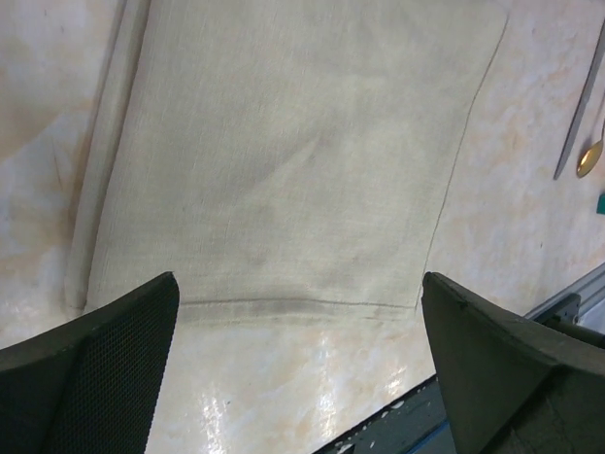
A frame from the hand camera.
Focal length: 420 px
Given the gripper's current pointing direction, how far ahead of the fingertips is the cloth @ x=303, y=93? Close to 12.2 centimetres.
